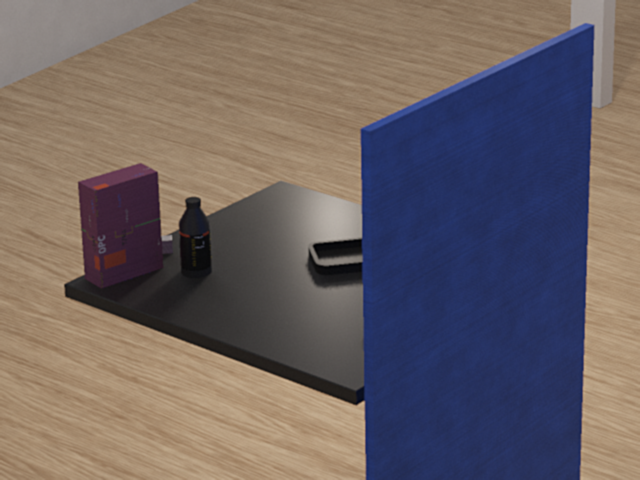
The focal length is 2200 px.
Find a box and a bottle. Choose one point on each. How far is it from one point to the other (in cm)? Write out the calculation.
Box: at (120, 225), depth ≈ 418.0 cm
Bottle: at (195, 240), depth ≈ 420.1 cm
Offset in the image plane ≈ 14.4 cm
Depth offset = 420.1 - 418.0 = 2.1 cm
Straight-line distance = √(offset in the image plane² + depth offset²) = √(14.4² + 2.1²) = 14.6 cm
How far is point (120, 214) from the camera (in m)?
4.171
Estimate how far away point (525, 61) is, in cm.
387.3
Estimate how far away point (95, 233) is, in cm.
415.8
